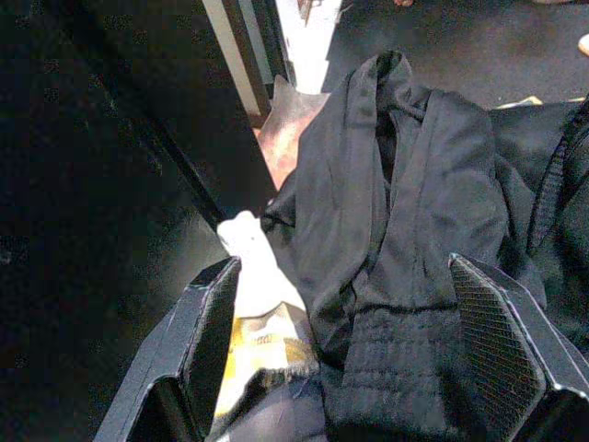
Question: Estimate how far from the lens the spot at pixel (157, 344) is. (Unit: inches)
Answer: 2.9

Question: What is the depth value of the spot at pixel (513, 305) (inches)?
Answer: 3.1

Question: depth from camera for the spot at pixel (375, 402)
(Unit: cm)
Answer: 13.4

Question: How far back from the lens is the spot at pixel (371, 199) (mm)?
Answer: 192

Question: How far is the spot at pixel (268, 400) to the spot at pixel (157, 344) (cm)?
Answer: 10.6

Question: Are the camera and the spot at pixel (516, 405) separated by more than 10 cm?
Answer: no

